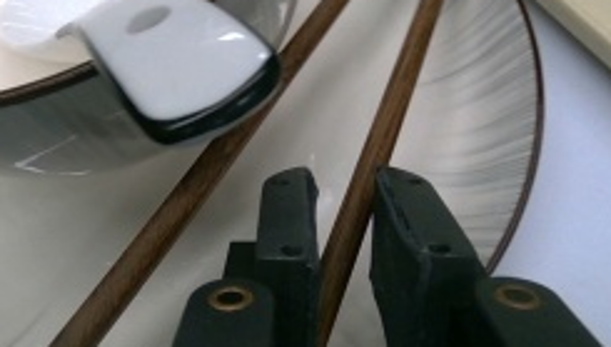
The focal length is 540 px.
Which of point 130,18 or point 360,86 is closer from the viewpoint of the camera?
point 130,18

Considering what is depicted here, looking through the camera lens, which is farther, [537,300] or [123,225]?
[123,225]

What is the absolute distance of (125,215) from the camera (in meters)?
0.143

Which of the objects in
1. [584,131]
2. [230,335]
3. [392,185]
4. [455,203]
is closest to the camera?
[230,335]

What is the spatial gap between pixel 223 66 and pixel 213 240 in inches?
3.38

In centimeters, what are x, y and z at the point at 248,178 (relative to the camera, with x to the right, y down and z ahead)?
(-1.6, 0.1, 14.7)

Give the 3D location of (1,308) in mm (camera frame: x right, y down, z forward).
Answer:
(-76, 34, 131)

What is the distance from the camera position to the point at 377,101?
15.4 centimetres

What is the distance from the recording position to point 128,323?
4.87 inches

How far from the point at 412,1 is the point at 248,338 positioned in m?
0.127

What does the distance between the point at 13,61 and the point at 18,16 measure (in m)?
0.015

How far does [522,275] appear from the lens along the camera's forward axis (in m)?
0.136

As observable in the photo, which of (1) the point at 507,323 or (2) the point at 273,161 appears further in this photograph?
(2) the point at 273,161

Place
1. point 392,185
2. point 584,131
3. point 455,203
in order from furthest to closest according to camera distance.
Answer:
point 584,131, point 455,203, point 392,185

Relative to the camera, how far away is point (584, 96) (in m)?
0.158

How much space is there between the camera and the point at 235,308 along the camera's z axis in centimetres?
6.8

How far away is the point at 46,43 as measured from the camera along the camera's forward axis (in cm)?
13.8

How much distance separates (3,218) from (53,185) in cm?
1.5

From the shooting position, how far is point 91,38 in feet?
0.235

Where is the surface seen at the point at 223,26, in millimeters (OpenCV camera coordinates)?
(-10, -17, 64)

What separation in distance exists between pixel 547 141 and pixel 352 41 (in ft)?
0.203

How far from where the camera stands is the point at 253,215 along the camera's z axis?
0.465 feet

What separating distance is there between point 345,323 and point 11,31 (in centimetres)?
11.3
